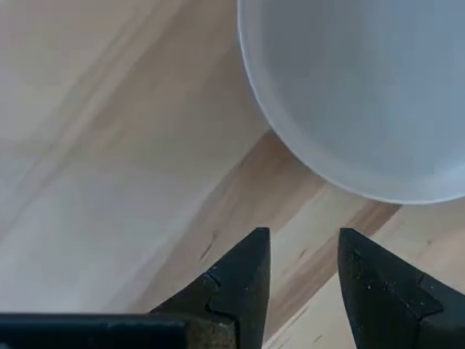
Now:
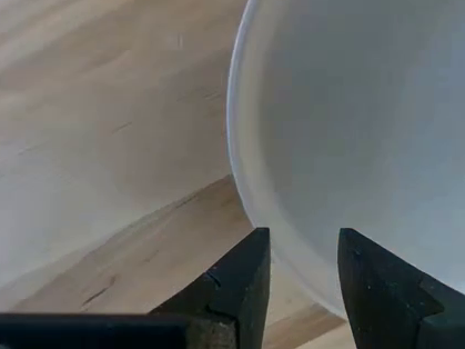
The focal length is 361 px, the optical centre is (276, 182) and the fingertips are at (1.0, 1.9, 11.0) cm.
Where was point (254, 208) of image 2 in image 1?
[299, 149]
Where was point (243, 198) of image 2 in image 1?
[288, 144]
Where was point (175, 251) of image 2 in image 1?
[251, 199]
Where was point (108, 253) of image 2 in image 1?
[204, 217]
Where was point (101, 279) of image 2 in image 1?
[206, 237]
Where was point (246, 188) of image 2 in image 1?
[287, 138]
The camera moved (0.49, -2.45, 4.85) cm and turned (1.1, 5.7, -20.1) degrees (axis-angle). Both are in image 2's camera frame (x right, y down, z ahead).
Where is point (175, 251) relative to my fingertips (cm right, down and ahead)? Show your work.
Match in image 1: (251, 199)
Lens distortion: small
Without the rotation = (251, 199) rotated by (-1.1, -5.7, 20.1) degrees = (210, 190)
Disparity in y = 190 − 251 = -61 px
Pixels from centre = 190 − 182 = 8 px
Depth = (focal length × move down − pixels from centre × move ahead) / disparity = (361 × (-2.45) − 8 × 4.85) / (-61) = (-884.45 − 38.8) / (-61) = -923.25 / (-61) = 15.1 cm
Right of the camera = (x − centre x) × depth / focal length = (175 − 276) × 15.1 / 361 = -4.2 cm
Down from the camera = (y − centre y) × depth / focal length = (251 − 182) × 15.1 / 361 = 2.9 cm
From the fingertips = (right, down, depth) − fingertips = (-4.2, 2.9, 15.1) − (1.0, 1.9, 11.0) = (-5.2, 1.0, 4.1) cm
Between the fingers? no
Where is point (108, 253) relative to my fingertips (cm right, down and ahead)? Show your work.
Match in image 1: (204, 217)
Lens distortion: small
Without the rotation = (204, 217) rotated by (-1.1, -5.7, 20.1) degrees = (157, 191)
Disparity in y = 191 − 253 = -62 px
Pixels from centre = 191 − 182 = 9 px
Depth = (focal length × move down − pixels from centre × move ahead) / disparity = (361 × (-2.45) − 9 × 4.85) / (-62) = (-884.45 − 43.65) / (-62) = -928.1 / (-62) = 15.0 cm
Right of the camera = (x − centre x) × depth / focal length = (108 − 276) × 15.0 / 361 = -7.0 cm
Down from the camera = (y − centre y) × depth / focal length = (253 − 182) × 15.0 / 361 = 3.0 cm
From the fingertips = (right, down, depth) − fingertips = (-7.0, 3.0, 15.0) − (1.0, 1.9, 11.0) = (-8.0, 1.1, 4.0) cm
Between the fingers? no
